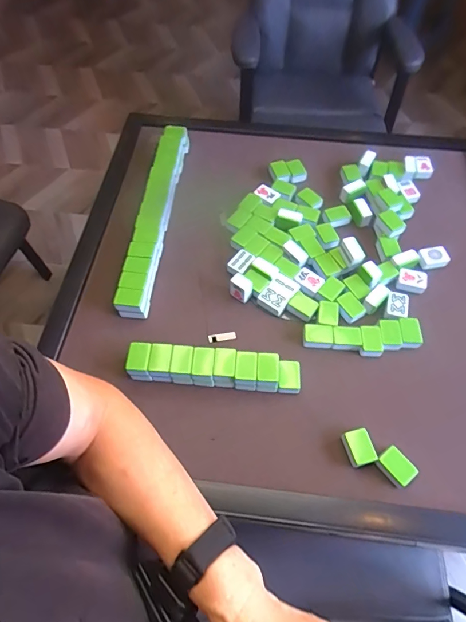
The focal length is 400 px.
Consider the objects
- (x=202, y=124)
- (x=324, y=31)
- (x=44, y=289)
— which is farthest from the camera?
(x=44, y=289)

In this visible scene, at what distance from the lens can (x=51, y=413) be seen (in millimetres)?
275

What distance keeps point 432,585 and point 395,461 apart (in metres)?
0.34

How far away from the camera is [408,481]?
0.60 m

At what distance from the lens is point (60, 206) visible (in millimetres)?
1736

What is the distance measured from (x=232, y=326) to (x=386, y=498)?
38.1cm

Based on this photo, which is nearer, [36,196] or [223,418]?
[223,418]

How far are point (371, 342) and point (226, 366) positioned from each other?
10.46 inches

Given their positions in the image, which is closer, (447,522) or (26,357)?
(26,357)

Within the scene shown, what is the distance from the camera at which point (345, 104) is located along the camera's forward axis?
4.888ft

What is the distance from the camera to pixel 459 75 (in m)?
1.95

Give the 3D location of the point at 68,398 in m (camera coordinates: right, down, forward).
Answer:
(-0.126, 0.067, 0.303)

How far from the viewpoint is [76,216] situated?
5.480ft

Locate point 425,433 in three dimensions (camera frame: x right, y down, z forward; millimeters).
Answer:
(318, 203, 658)

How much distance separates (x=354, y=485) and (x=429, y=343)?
30.5 centimetres

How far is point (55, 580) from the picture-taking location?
0.23 m

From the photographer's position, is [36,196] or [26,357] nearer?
[26,357]

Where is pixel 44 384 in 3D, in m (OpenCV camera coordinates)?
(-0.130, 0.051, 0.275)

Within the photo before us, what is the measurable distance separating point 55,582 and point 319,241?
72.7cm

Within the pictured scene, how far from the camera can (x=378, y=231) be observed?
2.766 ft

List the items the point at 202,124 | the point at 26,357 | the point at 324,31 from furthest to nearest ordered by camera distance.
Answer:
the point at 324,31, the point at 202,124, the point at 26,357

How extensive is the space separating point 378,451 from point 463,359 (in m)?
0.26

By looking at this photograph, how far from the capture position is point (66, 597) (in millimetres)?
239
